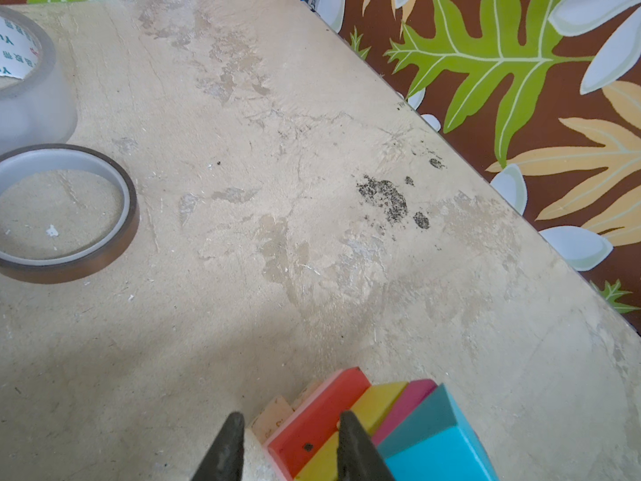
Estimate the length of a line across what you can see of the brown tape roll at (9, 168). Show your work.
Physical size ≈ 9.3 cm
Opposite edges: (37, 145), (56, 283)
Size in pixels = sqrt((56 - 37)^2 + (283 - 145)^2) = 139 px
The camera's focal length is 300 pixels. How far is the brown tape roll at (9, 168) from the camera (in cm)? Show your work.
Distance from the camera = focal length * physical size / size in pixels = 300 * 9.3 / 139 = 20.1 cm
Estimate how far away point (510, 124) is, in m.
0.389
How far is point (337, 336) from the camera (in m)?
0.219
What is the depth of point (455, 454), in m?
0.087
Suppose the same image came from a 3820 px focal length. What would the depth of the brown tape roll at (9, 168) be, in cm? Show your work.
Distance from the camera = focal length * physical size / size in pixels = 3820 * 9.3 / 139 = 255.6 cm
